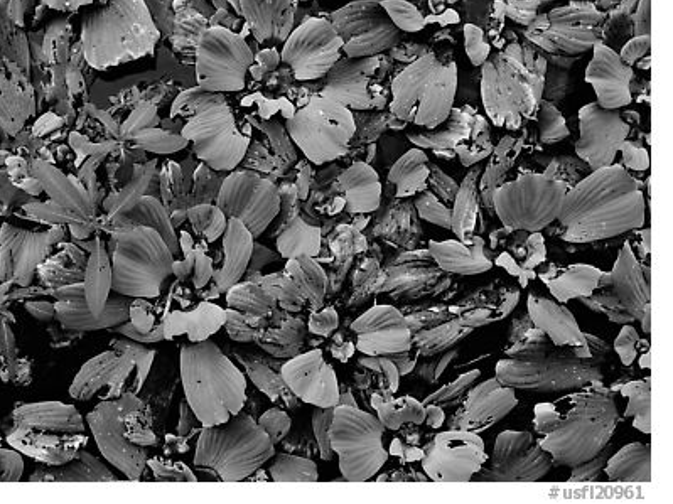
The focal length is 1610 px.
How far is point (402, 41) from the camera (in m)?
1.259
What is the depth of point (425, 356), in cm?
125.2
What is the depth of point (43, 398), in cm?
125.1
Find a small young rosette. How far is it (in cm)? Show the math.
Pixel: (269, 93)
Edge pixels: (172, 107), (348, 83)
Span in the image = √((348 - 172)² + (107 - 83)²) = 178 px
Actual span ≈ 13.6 cm
Distance = focal length × actual span / span in the image = 1610 × 13.6 / 178 = 123.0 cm
